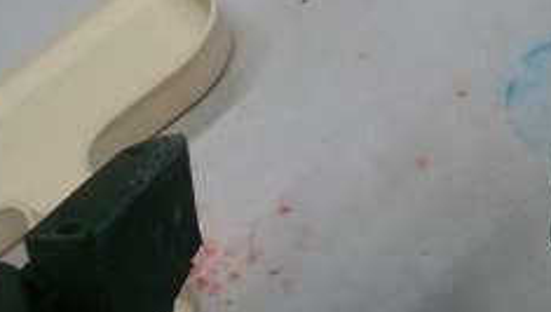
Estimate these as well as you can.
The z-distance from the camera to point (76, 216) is 7.9 centimeters.
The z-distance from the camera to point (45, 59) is 25.6 centimeters.
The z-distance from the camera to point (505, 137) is 14.8 centimeters.
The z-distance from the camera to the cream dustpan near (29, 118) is 23.6 centimeters.
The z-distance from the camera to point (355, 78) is 18.3 centimeters.
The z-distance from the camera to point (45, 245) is 7.5 centimeters.
